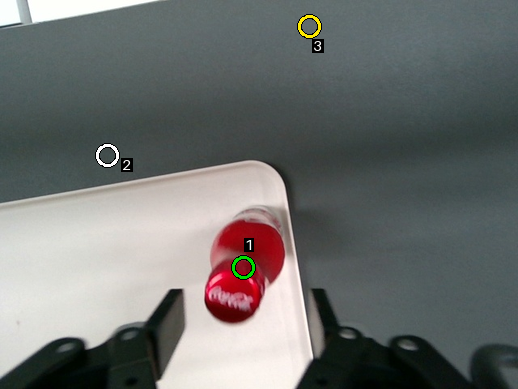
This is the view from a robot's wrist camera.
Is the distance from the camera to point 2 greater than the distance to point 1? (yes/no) Yes.
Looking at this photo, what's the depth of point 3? About 31 centimetres.
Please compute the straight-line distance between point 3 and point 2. About 24 centimetres.
